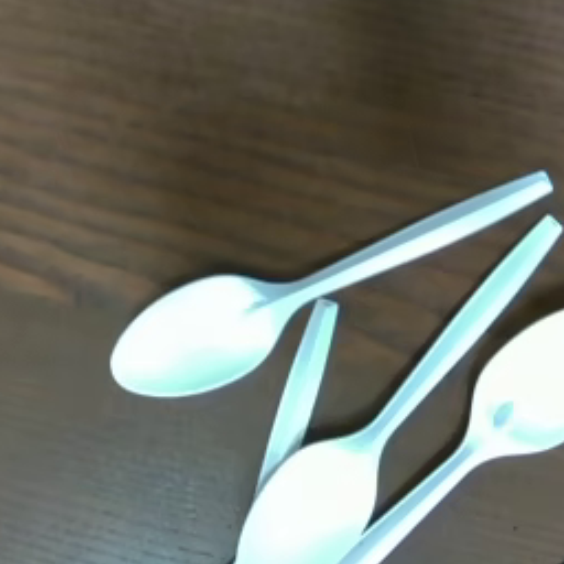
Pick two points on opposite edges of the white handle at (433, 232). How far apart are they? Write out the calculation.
Actual span ≈ 10.5 cm
Opposite edges: (278, 299), (549, 183)
Span in pixels = √((549 - 278)² + (299 - 183)²) = 295 px
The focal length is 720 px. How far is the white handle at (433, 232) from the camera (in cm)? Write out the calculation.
Distance = focal length × actual span / span in pixels = 720 × 10.5 / 295 = 25.6 cm
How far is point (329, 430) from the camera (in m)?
0.254
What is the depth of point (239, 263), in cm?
26.0
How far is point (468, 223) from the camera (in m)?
0.254
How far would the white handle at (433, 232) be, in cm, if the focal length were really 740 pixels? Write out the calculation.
Distance = focal length × actual span / span in pixels = 740 × 10.5 / 295 = 26.3 cm
